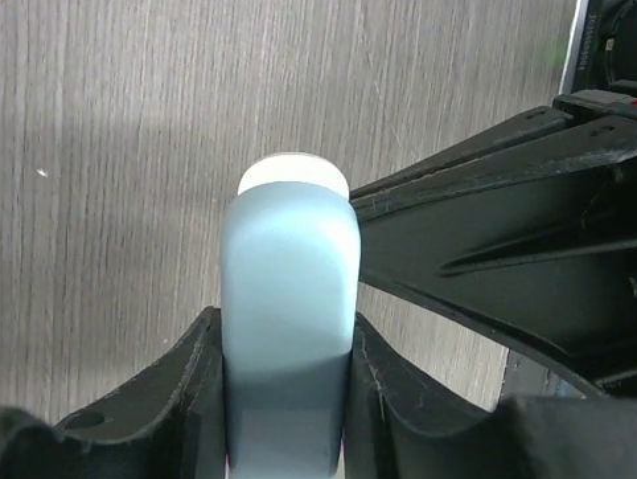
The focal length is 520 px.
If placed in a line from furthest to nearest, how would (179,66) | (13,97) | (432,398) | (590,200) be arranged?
(179,66)
(13,97)
(590,200)
(432,398)

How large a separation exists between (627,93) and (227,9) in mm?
163

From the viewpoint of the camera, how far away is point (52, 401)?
0.723ft

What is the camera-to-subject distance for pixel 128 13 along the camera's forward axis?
0.212 meters

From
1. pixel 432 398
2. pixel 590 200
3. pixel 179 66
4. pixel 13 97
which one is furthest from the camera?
pixel 179 66

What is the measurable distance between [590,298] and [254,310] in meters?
0.088

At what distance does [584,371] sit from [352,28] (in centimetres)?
19.4

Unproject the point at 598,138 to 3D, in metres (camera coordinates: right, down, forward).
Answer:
(0.063, -0.023, 0.119)

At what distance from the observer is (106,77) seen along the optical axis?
21.2cm

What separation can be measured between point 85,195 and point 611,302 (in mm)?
194

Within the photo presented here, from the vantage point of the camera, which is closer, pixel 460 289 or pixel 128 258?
pixel 460 289

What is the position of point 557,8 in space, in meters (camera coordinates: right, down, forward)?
(0.146, -0.141, 0.326)

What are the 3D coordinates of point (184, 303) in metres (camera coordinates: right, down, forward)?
(-0.064, 0.030, 0.243)

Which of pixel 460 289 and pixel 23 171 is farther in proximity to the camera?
pixel 23 171

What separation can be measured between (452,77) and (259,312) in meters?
0.237

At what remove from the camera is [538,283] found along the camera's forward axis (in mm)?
133

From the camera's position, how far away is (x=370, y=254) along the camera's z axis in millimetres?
135

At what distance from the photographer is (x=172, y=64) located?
223 millimetres

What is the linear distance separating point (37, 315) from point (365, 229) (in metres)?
0.157

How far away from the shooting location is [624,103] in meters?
0.134

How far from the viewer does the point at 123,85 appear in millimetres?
215

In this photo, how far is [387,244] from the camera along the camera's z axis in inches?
5.26

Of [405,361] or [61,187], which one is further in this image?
[61,187]
